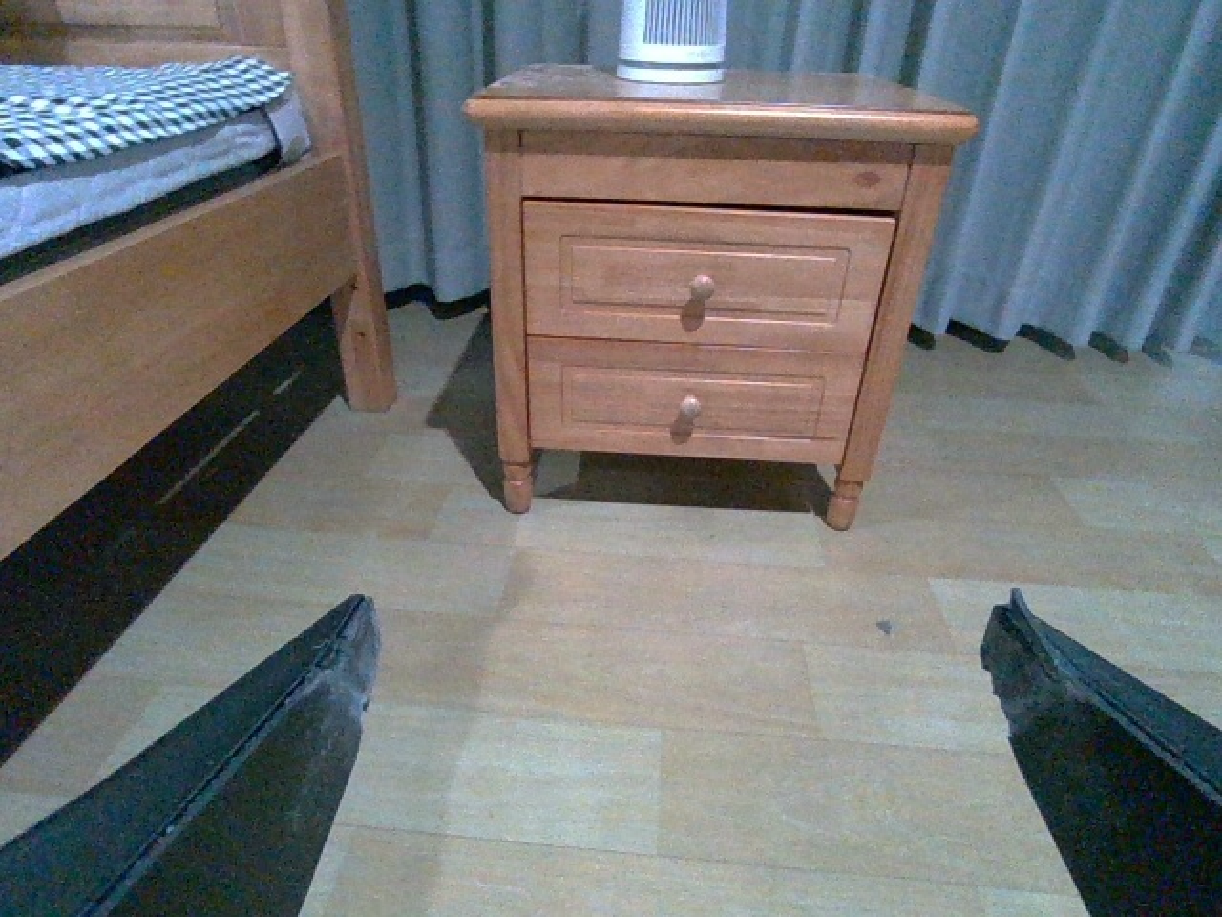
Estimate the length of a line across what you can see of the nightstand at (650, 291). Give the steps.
Actual size ≈ 42.9 cm
Edges: (493, 283), (913, 305)
Size in the image = √((913 - 493)² + (305 - 283)²) = 421 px
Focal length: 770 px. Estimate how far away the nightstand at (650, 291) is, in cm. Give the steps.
Distance = focal length × actual size / size in the image = 770 × 42.9 / 421 = 78.5 cm
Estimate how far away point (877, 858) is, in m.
0.581
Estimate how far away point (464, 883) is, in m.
0.558
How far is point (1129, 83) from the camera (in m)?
1.116
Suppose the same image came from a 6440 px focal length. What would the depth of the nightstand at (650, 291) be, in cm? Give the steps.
Distance = focal length × actual size / size in the image = 6440 × 42.9 / 421 = 656.2 cm
